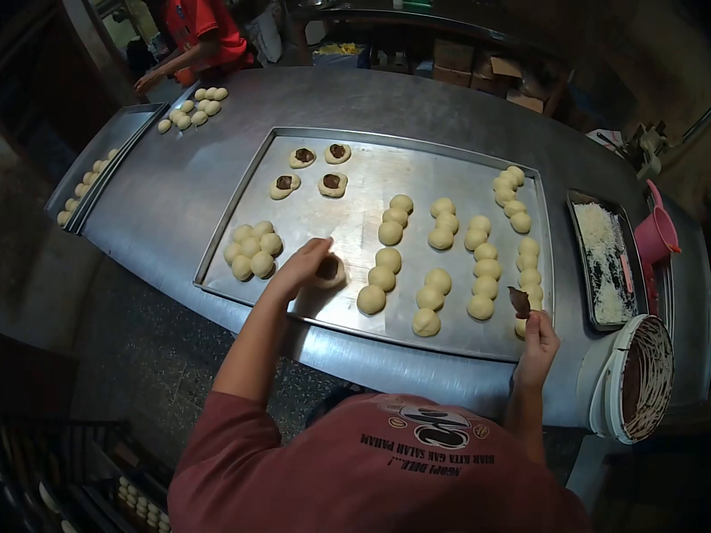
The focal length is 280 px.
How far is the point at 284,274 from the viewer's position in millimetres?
385

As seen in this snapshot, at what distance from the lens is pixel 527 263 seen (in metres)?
0.448

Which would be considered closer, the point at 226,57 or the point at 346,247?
the point at 346,247

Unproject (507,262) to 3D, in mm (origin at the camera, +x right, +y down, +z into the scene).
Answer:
(295, -7, 473)

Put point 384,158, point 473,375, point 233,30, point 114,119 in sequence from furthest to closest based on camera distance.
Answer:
point 114,119
point 233,30
point 384,158
point 473,375

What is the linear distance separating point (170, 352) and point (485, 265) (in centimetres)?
179.0

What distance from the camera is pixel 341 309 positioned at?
46.1cm

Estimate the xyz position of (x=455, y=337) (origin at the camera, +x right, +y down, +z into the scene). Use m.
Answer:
(0.170, 0.121, 0.434)

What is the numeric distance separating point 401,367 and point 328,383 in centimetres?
96.3

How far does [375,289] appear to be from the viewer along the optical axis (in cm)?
45.7

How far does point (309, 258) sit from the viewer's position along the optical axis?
40.2 centimetres

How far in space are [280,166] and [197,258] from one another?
0.289 metres

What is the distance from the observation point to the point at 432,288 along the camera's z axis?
44.7 centimetres

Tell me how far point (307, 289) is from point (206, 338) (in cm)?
129.1

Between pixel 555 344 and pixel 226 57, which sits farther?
pixel 226 57

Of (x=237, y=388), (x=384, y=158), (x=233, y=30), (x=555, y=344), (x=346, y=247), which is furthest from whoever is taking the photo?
(x=233, y=30)

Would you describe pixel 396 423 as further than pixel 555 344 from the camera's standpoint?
No

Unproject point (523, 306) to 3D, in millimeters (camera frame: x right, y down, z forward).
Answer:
(188, 46, 263)

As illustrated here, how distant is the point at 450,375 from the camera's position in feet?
1.366

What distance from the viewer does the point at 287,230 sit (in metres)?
0.530

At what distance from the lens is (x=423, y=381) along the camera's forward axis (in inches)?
16.39

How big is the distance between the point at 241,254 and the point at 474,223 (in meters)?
0.449

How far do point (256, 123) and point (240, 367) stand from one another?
2.268ft
